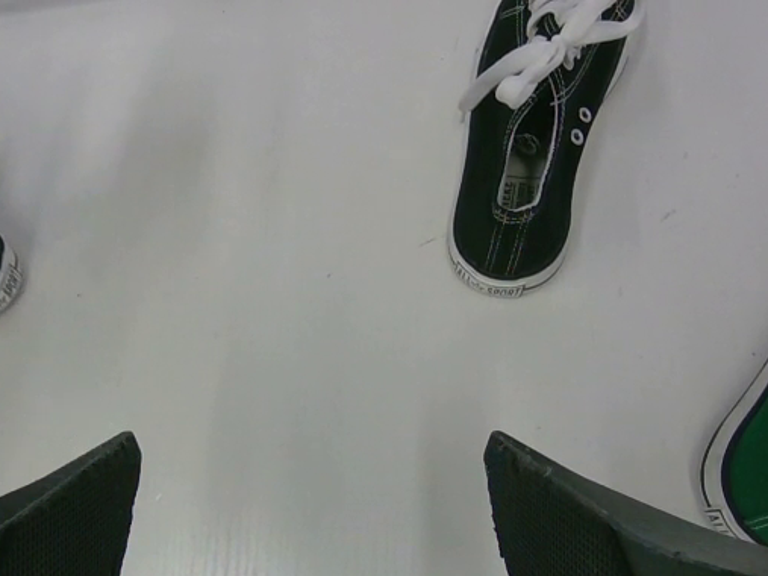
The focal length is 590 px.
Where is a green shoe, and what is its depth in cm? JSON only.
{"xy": [752, 478], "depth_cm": 24.1}
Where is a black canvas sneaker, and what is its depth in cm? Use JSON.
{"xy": [553, 53], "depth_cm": 27.8}
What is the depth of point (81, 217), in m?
0.416
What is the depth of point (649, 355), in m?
0.306
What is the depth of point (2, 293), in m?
0.381
